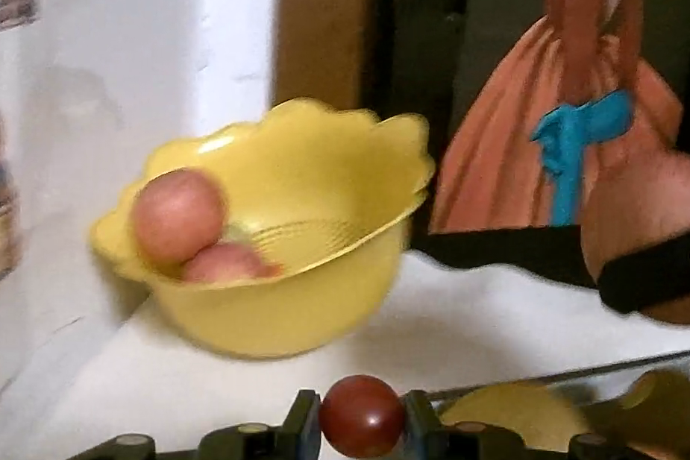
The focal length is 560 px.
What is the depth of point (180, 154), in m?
0.408
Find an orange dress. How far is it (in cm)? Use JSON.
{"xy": [580, 111], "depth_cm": 85.5}
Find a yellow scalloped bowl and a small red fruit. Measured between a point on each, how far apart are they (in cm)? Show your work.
Yellow scalloped bowl: pixel (274, 305), depth ≈ 29.3 cm
Small red fruit: pixel (362, 417), depth ≈ 14.3 cm
Difference across the image ≈ 5.0 cm
Depth difference = 29.3 - 14.3 = 15.0 cm
Total distance = sqrt(difference across the image^2 + depth difference^2) = sqrt(5.0^2 + 15.0^2) = 15.8 cm
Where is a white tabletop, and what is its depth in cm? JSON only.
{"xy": [476, 313], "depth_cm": 43.6}
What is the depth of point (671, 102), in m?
0.959
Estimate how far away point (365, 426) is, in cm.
14.1
